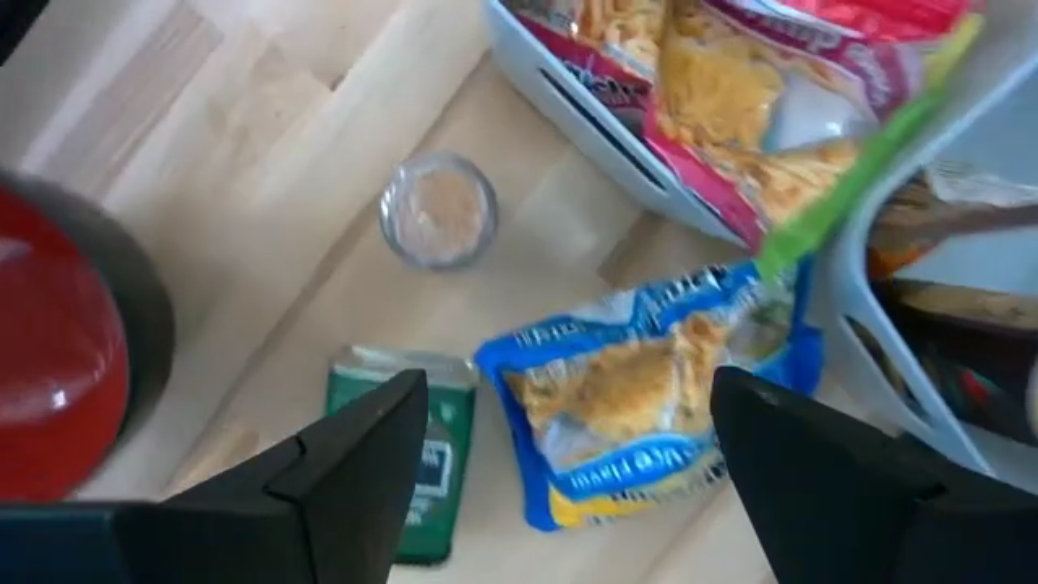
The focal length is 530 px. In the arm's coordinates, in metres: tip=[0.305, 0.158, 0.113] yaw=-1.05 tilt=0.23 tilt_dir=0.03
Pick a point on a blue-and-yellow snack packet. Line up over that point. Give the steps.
Blue-and-yellow snack packet: at (625, 404)
Spot straight below the gripper: (532, 322)
Offset right in the picture ≈ 0.031 m
Offset up in the picture ≈ -0.027 m
Picture right, in the arm's axes = (cos(yaw), sin(yaw)) = (cos(-1.05), sin(-1.05)) = (0.498, -0.867)
Picture up, in the arm's axes = (-sin(yaw), cos(yaw)) = (0.867, 0.498)
Move = offset right × picture right + offset up × picture up = 0.031 × (0.498, -0.867) + (-0.027) × (0.867, 0.498) = (-0.008, -0.040) m
Goal = tip + move = (0.305, 0.158) + (-0.008, -0.040) = (0.297, 0.118) m
Distance to move = √((-0.008)² + (-0.040)²) = 0.041 m
Lined up already (within 0.02 m)? 0.041 ≥ 0.02, so no
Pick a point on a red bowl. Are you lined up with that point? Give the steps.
Red bowl: at (59, 373)
Spot straight below the gripper: (532, 322)
Offset right in the picture ≈ -0.164 m
Offset up in the picture ≈ -0.017 m
Picture right, in the arm's axes = (cos(yaw), sin(yaw)) = (cos(-1.05), sin(-1.05)) = (0.498, -0.867)
Picture up, in the arm's axes = (-sin(yaw), cos(yaw)) = (0.867, 0.498)
Move = offset right × picture right + offset up × picture up = -0.164 × (0.498, -0.867) + (-0.017) × (0.867, 0.498) = (-0.096, 0.134) m
Goal = tip + move = (0.305, 0.158) + (-0.096, 0.134) = (0.209, 0.292) m
Distance to move = √((-0.096)² + 0.134²) = 0.165 m
Lined up (within 0.02 m)? 0.165 ≥ 0.02, so no
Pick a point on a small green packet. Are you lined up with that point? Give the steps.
Small green packet: at (437, 511)
Spot straight below the gripper: (532, 322)
Offset right in the picture ≈ -0.036 m
Offset up in the picture ≈ -0.081 m
Picture right, in the arm's axes = (cos(yaw), sin(yaw)) = (cos(-1.05), sin(-1.05)) = (0.498, -0.867)
Picture up, in the arm's axes = (-sin(yaw), cos(yaw)) = (0.867, 0.498)
Move = offset right × picture right + offset up × picture up = -0.036 × (0.498, -0.867) + (-0.081) × (0.867, 0.498) = (-0.088, -0.009) m
Goal = tip + move = (0.305, 0.158) + (-0.088, -0.009) = (0.217, 0.149) m
Distance to move = √((-0.088)² + (-0.009)²) = 0.088 m
Lined up (within 0.02 m)? 0.088 ≥ 0.02, so no
